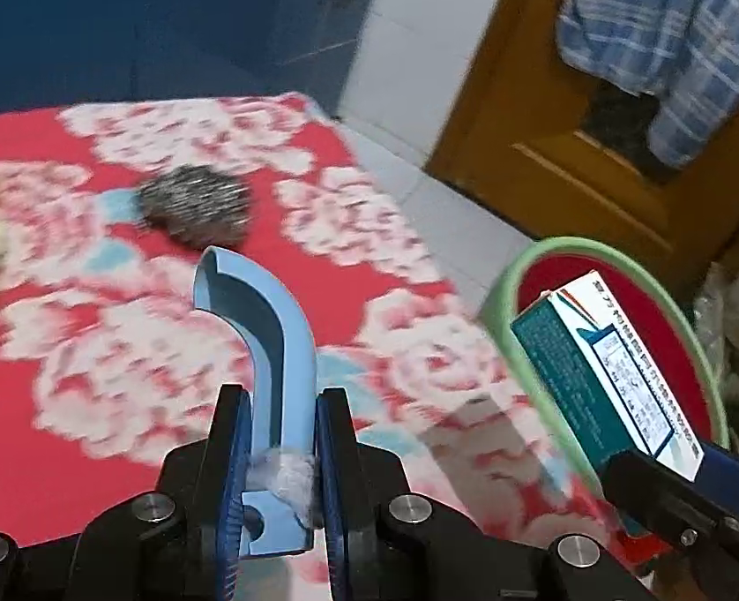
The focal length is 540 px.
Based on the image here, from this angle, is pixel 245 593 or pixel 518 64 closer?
pixel 245 593

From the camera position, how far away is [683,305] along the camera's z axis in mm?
925

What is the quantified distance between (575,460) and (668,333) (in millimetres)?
232

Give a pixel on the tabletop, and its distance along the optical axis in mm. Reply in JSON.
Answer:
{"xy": [85, 388], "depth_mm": 212}

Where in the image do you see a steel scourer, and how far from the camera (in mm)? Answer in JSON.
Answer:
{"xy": [192, 203], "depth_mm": 264}

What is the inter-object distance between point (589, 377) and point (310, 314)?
0.515ft

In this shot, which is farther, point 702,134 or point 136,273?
point 702,134

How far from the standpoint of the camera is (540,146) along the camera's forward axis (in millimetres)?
1250

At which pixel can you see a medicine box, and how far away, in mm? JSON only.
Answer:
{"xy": [610, 375], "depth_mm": 165}

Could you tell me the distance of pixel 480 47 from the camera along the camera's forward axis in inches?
46.10

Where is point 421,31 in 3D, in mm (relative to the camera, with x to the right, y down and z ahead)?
(146, -662, 1238)

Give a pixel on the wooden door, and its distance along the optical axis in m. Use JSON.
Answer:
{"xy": [526, 12], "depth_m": 1.068}

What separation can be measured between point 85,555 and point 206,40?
880 millimetres

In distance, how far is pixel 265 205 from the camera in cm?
32.9

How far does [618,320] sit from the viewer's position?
0.191 metres

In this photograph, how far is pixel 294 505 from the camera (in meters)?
0.103

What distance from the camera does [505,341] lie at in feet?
1.134

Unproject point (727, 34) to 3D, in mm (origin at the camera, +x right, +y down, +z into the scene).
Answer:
(750, -504, 831)

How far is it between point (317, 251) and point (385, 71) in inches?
46.23

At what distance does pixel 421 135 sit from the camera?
141.4 cm

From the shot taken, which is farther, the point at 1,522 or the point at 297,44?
the point at 297,44
